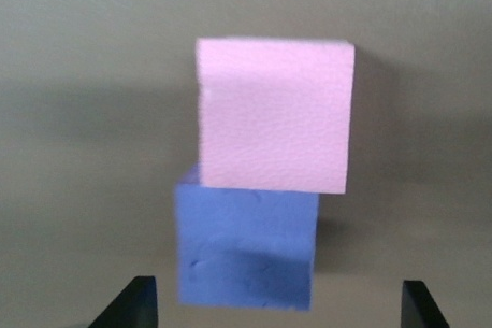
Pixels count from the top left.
1. With the gripper opened to 5 inches, will the purple block fit between the fingers? Return a boolean.
True
2. Say the depth of the purple block. Say it as you would aloud.
Seven inches.
